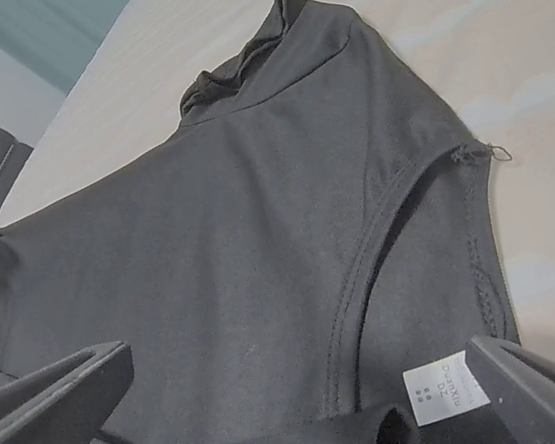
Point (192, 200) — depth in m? Along the camera's viewing axis, point (192, 200) is 0.263 metres out.
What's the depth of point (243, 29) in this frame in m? The camera depth at point (243, 29) is 0.356 metres.
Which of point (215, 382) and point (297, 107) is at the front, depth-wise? Of point (215, 382) and point (297, 107), the one in front from the camera's view is point (215, 382).
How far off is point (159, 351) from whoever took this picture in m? Seen from the camera, point (159, 351) lies at a depth of 0.221 metres.
